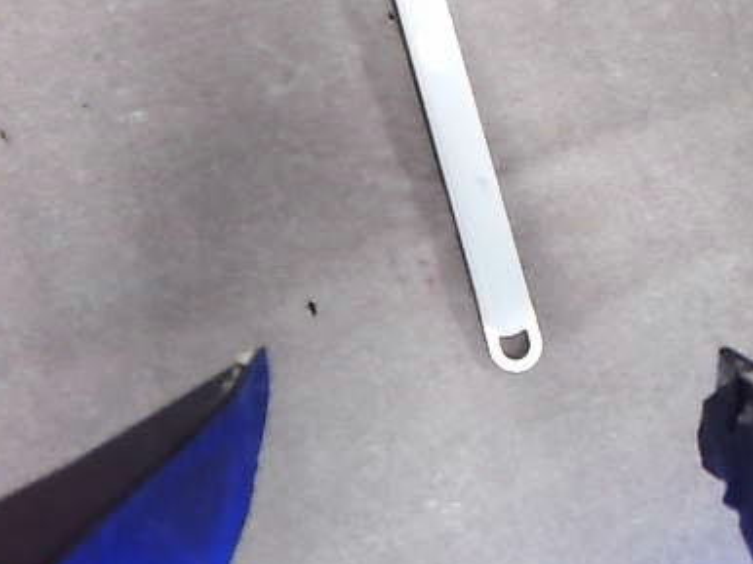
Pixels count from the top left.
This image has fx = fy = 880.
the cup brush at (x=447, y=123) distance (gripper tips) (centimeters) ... 20.7
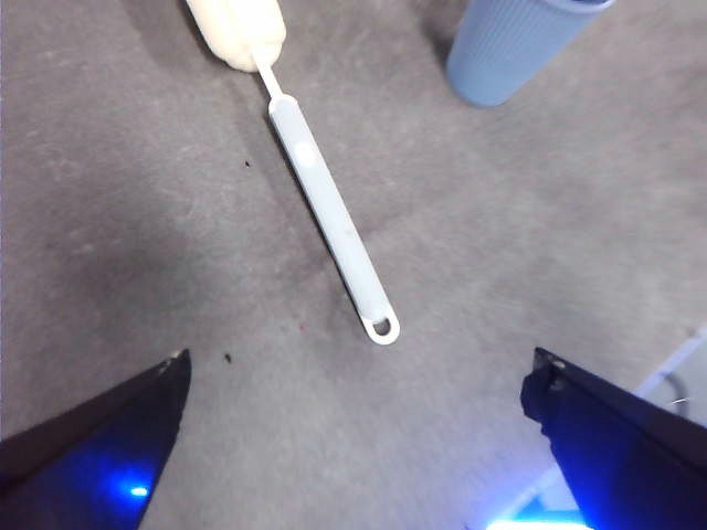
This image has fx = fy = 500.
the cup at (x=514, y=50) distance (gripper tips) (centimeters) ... 26.9
